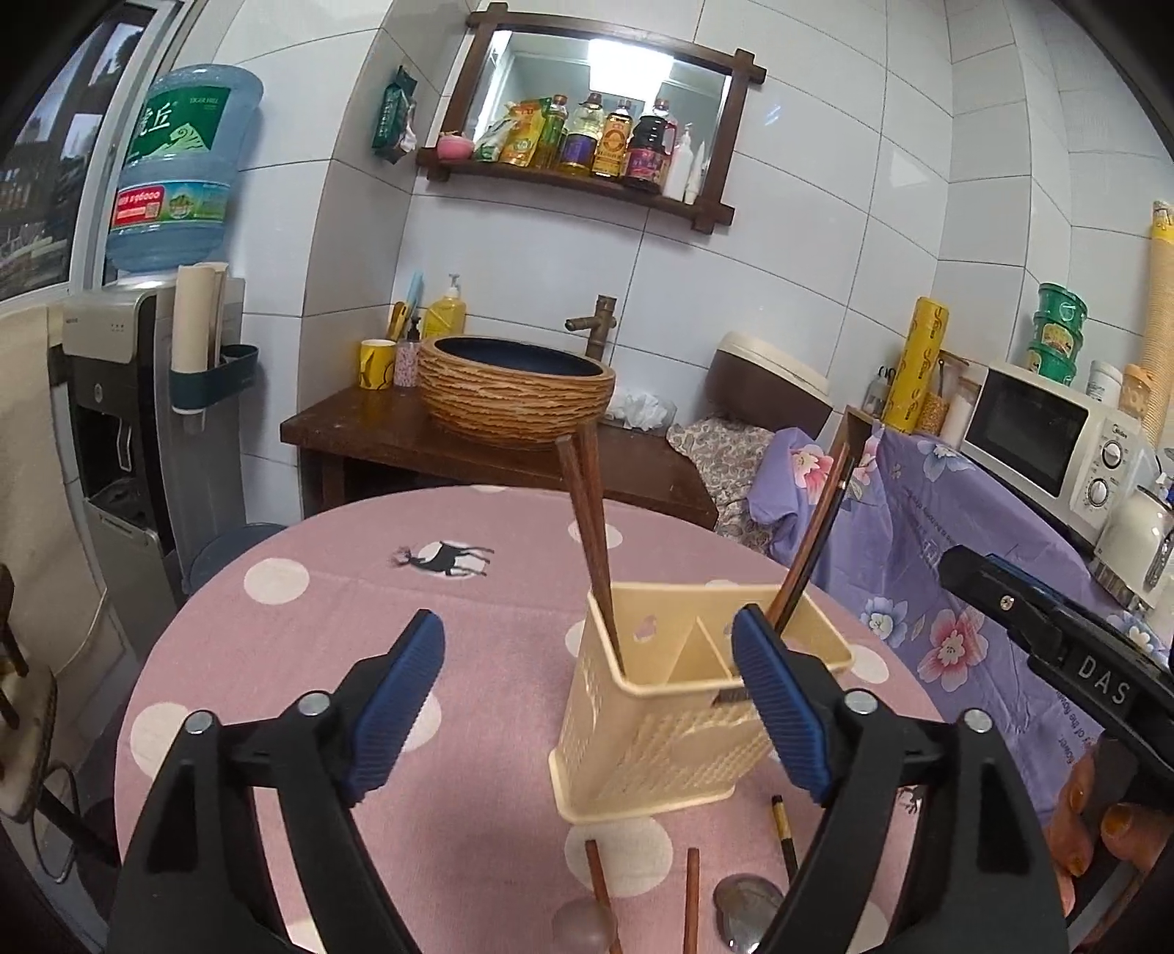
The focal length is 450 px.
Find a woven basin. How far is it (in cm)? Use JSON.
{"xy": [503, 392], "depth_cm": 68.2}
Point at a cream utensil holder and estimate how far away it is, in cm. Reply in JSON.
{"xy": [662, 737], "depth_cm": 18.9}
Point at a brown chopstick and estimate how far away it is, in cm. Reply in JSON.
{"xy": [593, 846], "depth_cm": 21.4}
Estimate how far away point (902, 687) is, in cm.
39.2
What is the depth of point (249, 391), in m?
0.690
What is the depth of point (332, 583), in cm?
37.3
